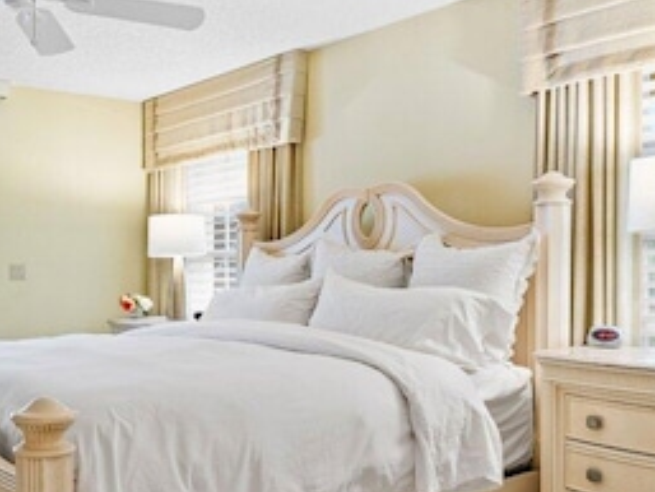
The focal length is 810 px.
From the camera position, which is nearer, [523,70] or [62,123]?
[523,70]

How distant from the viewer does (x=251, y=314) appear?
4.14 meters

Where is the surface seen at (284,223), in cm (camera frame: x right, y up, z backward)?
(-29, 14, -508)

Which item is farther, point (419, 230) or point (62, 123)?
point (62, 123)

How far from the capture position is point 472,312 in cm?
347

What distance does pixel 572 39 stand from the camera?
3.73 metres

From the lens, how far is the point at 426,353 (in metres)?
3.33

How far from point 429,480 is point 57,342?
1766 millimetres

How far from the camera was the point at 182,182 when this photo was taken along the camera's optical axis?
6038 mm

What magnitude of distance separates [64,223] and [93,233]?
25 cm

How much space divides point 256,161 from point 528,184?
1.90 meters

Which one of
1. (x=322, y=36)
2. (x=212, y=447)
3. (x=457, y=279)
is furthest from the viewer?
(x=322, y=36)

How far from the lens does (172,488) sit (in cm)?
218

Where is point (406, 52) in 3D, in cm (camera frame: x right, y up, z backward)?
(39, 102, -451)

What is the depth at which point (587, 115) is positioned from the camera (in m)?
3.75

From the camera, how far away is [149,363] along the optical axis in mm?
2852

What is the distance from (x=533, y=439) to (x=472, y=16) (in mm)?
2025

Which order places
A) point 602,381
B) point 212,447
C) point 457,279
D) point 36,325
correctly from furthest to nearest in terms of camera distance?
point 36,325 → point 457,279 → point 602,381 → point 212,447

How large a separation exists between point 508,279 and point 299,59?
2.08 metres

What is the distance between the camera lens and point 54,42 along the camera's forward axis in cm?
327

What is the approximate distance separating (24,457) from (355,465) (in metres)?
1.15

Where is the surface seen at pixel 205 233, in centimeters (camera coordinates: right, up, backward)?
(-89, 9, -574)

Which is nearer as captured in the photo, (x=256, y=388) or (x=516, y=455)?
(x=256, y=388)
